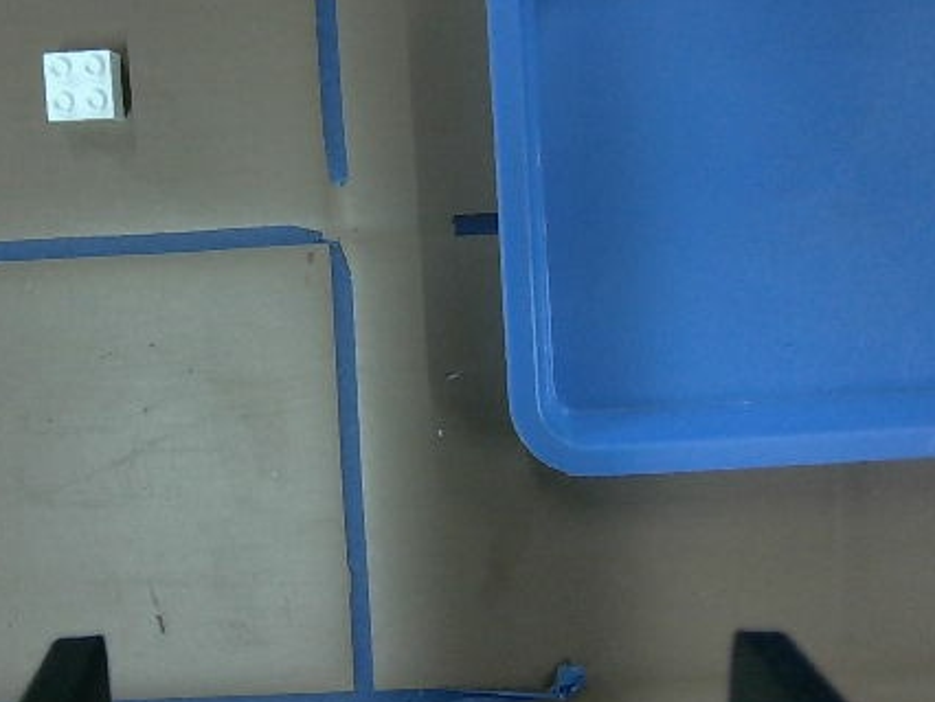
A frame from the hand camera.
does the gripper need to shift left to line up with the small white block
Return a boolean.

true

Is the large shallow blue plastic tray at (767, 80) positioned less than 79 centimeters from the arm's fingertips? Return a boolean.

true

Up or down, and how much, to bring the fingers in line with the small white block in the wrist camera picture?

11.1 centimeters up

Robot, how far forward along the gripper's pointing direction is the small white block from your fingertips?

33.0 centimeters

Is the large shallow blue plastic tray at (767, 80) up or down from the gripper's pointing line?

up

